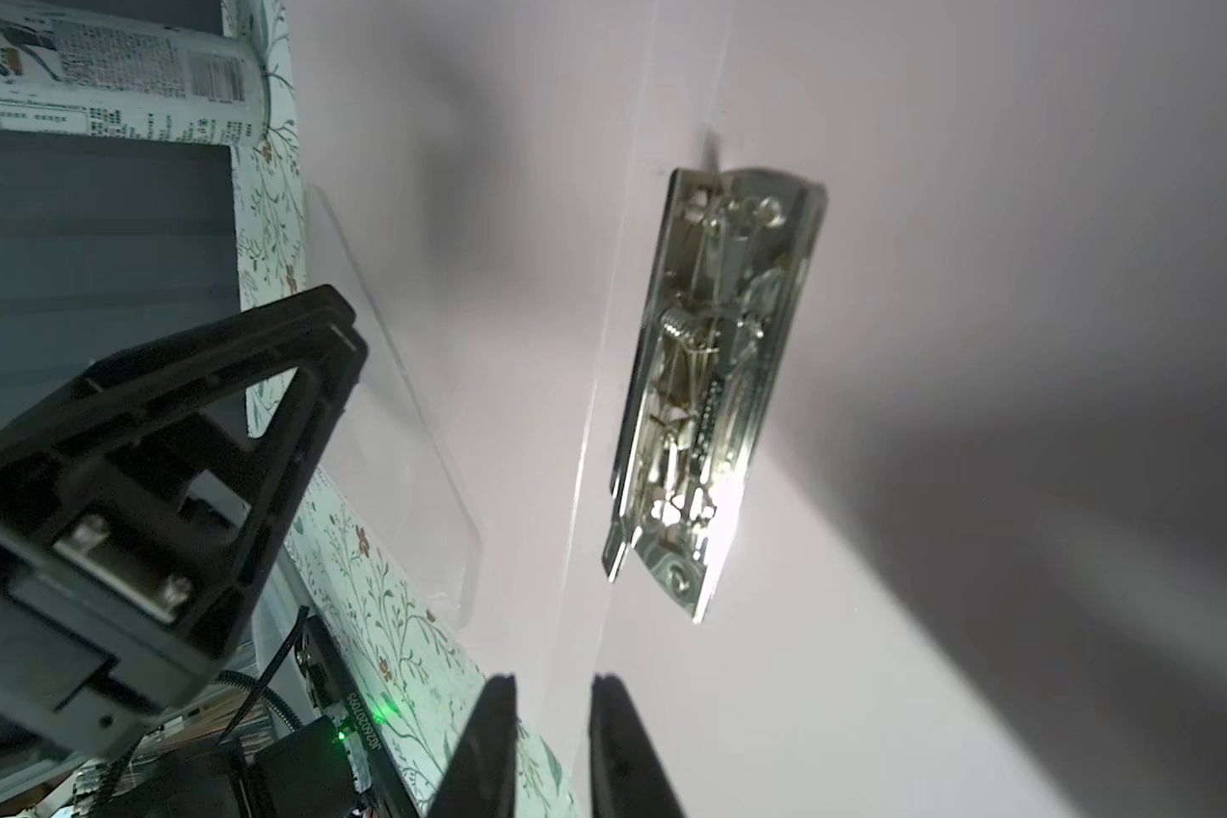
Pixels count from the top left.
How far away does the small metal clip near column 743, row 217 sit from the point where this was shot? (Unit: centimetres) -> The small metal clip near column 743, row 217 sits about 12.0 cm away.
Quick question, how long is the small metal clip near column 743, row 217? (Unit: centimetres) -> Probably 10.1 cm.
